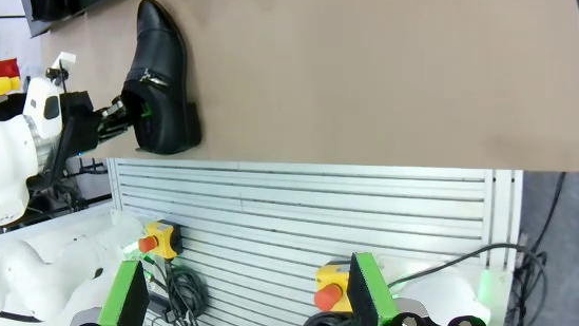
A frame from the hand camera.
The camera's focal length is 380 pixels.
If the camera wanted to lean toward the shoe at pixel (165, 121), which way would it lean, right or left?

left

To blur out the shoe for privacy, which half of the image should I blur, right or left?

left

